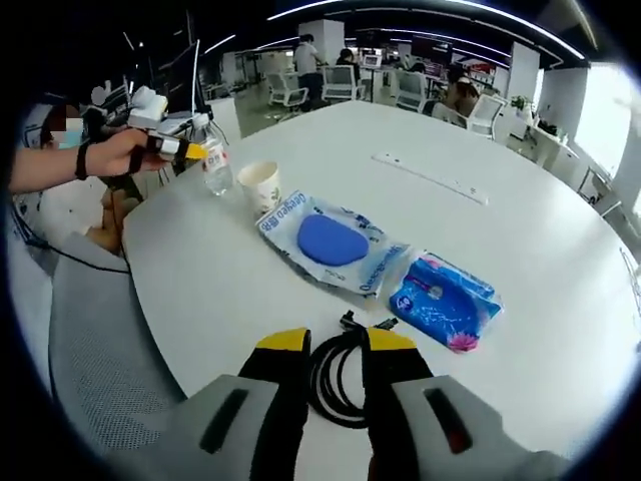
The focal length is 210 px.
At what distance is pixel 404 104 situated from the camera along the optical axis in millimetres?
2242

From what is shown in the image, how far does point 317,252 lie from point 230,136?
2.03 m

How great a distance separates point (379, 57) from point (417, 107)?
4.483 ft

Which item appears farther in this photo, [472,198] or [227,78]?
[227,78]

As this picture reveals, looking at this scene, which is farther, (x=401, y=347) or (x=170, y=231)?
(x=170, y=231)

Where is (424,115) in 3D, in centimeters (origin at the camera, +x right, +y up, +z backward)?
(43.5, 54.8, -79.5)

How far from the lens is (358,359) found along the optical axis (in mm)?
192

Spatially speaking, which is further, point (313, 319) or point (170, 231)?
point (170, 231)

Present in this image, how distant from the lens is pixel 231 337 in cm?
20.9

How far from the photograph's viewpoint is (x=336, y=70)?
2212 mm

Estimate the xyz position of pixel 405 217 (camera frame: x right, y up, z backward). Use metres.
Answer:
(0.124, 0.027, -0.333)

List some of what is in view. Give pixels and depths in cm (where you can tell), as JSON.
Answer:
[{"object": "coiled black cable", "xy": [337, 375]}, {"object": "white power strip", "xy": [431, 178], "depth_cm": 41.6}, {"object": "blue tissue pack", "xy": [446, 301], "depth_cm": 21.6}, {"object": "bottle", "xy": [213, 160], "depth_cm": 34.1}]

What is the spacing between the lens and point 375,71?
2699mm

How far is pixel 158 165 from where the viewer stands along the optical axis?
28.3 cm

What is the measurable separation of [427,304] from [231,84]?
6173 millimetres

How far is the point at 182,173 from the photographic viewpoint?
1.662 feet

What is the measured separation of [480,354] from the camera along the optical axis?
173 millimetres

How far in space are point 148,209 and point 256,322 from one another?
1.491 feet
